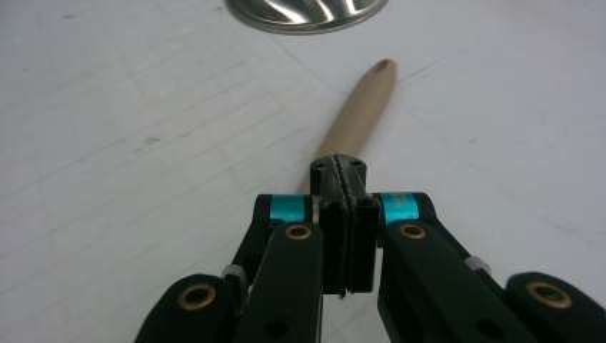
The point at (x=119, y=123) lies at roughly 19.6 centimetres from the camera.
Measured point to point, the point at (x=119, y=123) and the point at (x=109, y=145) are 1.7 centimetres apart.
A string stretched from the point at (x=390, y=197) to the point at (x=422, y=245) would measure 2.0 centimetres.
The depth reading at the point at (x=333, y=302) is 13.1 centimetres.
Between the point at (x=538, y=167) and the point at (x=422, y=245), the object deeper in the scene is the point at (x=538, y=167).
